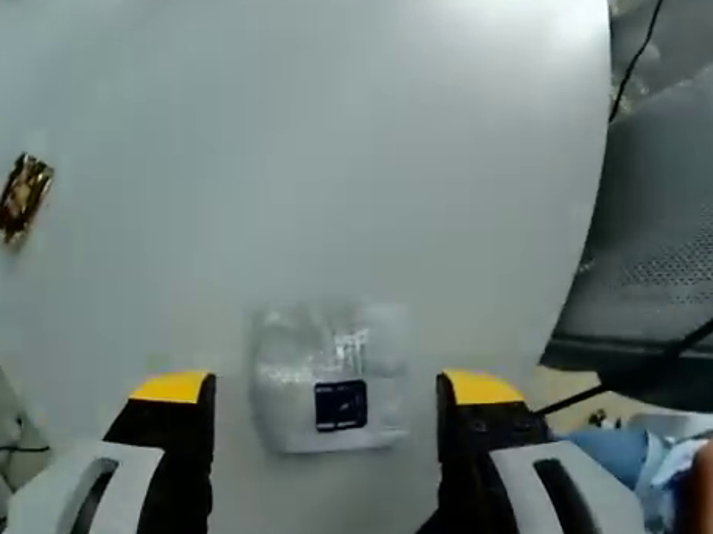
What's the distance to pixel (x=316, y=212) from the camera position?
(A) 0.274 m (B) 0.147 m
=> (B) 0.147 m
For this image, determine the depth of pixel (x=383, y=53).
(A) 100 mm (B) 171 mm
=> (B) 171 mm
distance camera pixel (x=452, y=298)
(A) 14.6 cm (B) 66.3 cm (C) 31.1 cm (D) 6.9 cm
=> (A) 14.6 cm
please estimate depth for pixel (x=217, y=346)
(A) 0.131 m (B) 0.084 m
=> (A) 0.131 m
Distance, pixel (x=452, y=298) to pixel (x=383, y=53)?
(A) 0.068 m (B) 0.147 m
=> (B) 0.147 m
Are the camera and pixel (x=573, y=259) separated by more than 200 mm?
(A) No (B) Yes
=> (A) No
